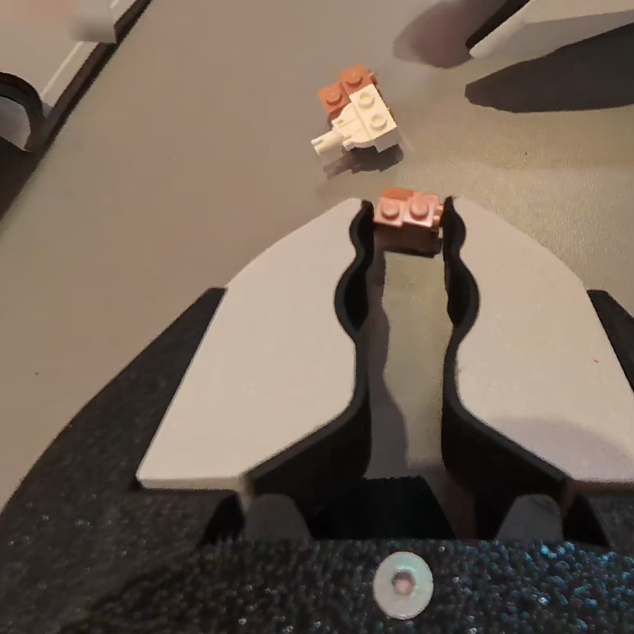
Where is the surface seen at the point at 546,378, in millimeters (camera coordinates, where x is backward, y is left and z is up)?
(-73, -35, -9)

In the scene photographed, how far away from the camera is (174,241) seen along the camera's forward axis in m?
0.169

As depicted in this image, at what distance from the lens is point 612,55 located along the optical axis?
129 millimetres

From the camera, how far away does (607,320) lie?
79 millimetres

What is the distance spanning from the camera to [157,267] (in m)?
0.170

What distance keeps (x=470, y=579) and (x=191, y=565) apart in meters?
0.028

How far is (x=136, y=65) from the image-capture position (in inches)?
7.10

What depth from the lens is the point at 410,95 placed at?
14.9cm

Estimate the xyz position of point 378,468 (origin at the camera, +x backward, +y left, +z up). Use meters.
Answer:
(-0.143, -0.018, -0.040)

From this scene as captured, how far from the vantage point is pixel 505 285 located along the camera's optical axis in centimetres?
9.0

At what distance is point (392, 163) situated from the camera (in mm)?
149

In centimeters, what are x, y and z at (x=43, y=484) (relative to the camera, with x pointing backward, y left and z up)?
(-7.3, 3.2, -1.9)

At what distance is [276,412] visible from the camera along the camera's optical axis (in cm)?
7.5
